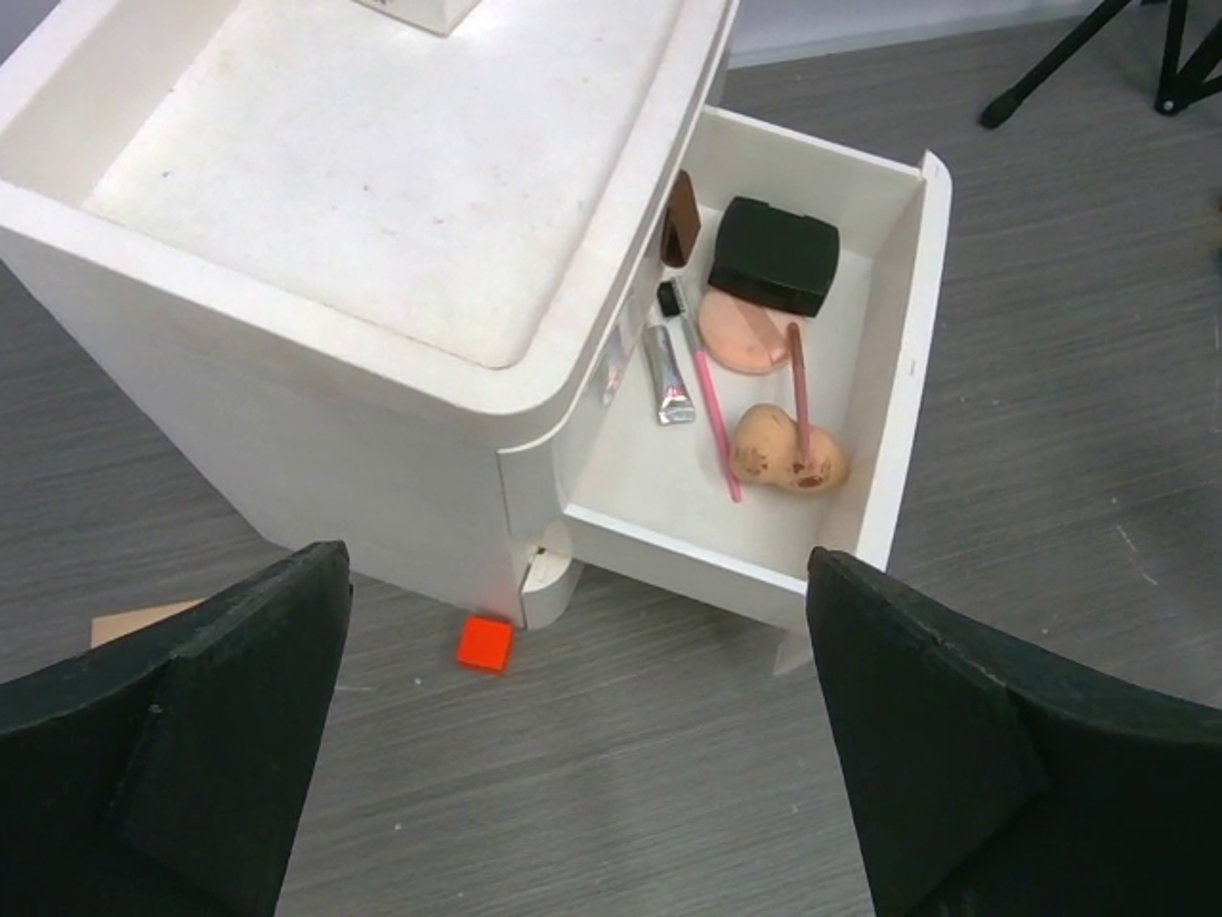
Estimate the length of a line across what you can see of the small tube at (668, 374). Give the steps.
Physical span ≈ 5.4 cm
Opposite edges: (659, 325), (678, 423)
Span in pixels = sqrt((678 - 659)^2 + (423 - 325)^2) = 100 px
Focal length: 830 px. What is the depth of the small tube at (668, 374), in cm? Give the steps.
Depth = focal length * physical span / span in pixels = 830 * 5.4 / 100 = 44.8 cm
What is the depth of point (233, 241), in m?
0.28
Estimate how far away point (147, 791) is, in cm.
8.2
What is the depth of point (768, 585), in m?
0.33
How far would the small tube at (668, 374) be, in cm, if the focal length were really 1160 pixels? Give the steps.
Depth = focal length * physical span / span in pixels = 1160 * 5.4 / 100 = 62.6 cm
